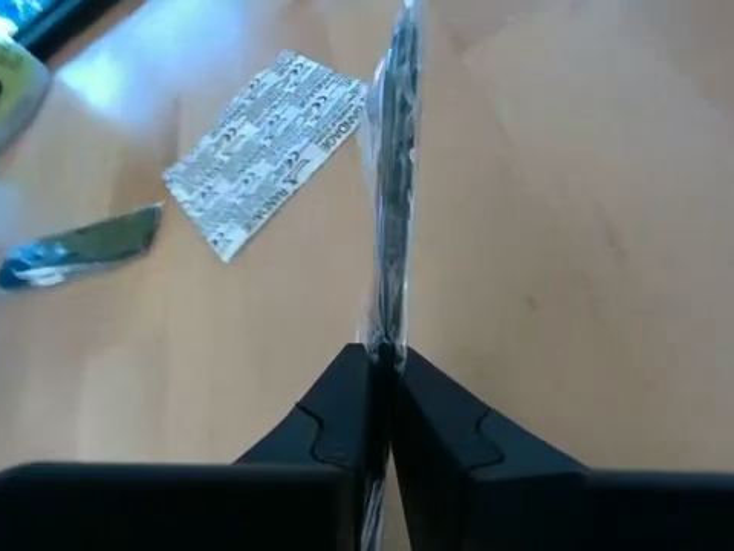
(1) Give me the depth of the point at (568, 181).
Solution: 0.130 m
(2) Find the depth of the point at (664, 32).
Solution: 0.137 m
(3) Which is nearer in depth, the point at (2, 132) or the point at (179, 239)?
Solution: the point at (179, 239)
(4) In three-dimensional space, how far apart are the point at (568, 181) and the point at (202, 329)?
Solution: 0.118 m
